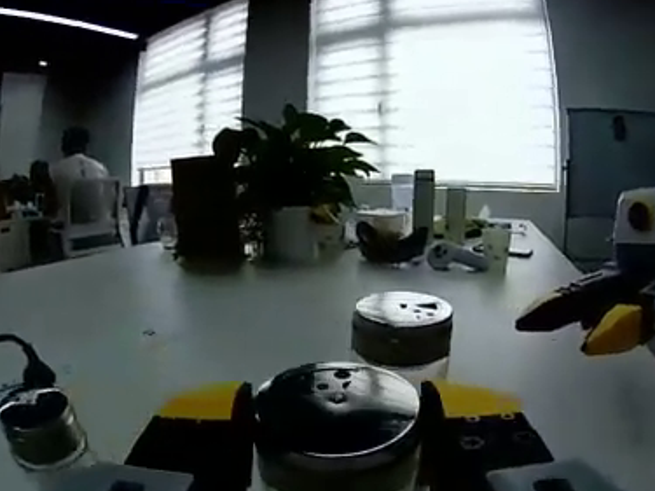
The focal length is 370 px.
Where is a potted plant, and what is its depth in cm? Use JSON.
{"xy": [296, 165], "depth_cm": 82.4}
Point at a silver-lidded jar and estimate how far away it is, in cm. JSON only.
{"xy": [337, 435], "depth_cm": 9.5}
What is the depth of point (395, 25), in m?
2.34
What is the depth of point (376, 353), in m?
0.17
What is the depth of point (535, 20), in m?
1.91
